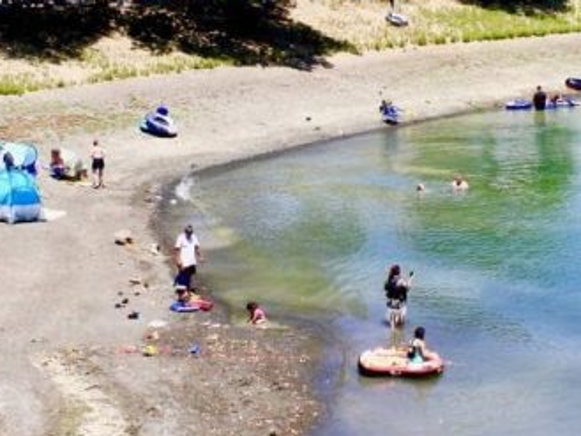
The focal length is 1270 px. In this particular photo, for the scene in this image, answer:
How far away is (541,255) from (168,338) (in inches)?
549

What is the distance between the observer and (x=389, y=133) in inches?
2445

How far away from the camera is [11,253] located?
128 feet

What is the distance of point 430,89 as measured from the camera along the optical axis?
70181 mm

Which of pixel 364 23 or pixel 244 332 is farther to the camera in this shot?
pixel 364 23

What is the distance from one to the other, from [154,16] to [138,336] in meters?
42.1

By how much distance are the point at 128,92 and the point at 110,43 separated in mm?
8156

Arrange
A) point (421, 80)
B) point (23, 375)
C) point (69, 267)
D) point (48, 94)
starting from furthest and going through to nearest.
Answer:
point (421, 80) → point (48, 94) → point (69, 267) → point (23, 375)

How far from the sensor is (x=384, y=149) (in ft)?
191

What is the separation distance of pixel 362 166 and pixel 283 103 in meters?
10.6

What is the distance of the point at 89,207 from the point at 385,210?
10.6 m

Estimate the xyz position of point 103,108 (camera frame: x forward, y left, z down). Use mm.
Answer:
(58516, 8435, -4989)

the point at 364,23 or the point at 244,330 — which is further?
the point at 364,23

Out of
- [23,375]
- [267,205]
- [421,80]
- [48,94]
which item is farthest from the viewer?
[421,80]

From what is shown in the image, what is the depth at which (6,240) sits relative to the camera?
4007 cm

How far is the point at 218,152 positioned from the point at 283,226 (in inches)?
471

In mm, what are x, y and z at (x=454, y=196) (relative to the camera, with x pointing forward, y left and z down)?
(48859, -6339, -803)

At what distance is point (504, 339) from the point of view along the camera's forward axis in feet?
110

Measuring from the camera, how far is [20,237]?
40596mm

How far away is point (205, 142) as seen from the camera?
5722 centimetres

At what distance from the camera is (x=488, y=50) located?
77.4 m

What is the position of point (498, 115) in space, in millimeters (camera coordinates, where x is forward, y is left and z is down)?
(66985, -11099, -5442)

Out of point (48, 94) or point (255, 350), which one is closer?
point (255, 350)
